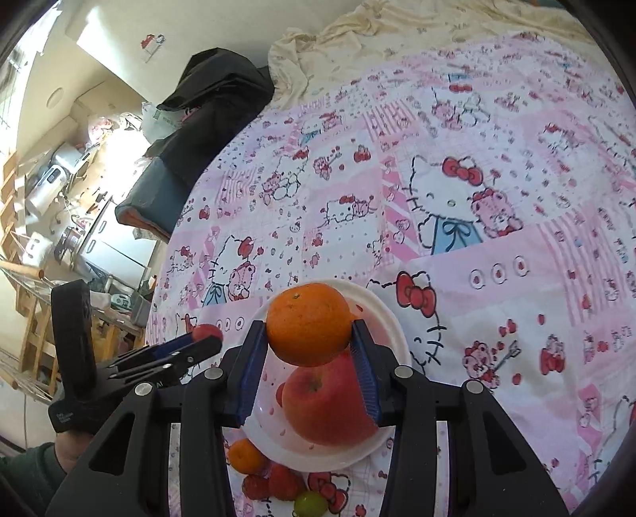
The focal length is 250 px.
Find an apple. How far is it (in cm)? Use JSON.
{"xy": [323, 401], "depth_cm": 15.0}
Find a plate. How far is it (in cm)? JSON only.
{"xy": [391, 322], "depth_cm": 19.9}
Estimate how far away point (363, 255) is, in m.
0.256
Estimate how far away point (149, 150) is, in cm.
65.5
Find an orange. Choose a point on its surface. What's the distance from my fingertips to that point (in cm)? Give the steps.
Where the fingertips would meet: pixel (310, 332), depth ≈ 12.9 cm
Orange: pixel (309, 323), depth ≈ 10.5 cm
Ahead = object depth - fingertip depth = 10.5 - 12.9 = -2.4 cm
Right of the fingertips ≈ 0.0 cm
Down from the fingertips ≈ -1.0 cm
Total distance = √(ahead² + right² + down²) = √((-2.4)² + 0.0² + (-1.0)²) = 2.6 cm
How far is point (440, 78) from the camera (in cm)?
30.8
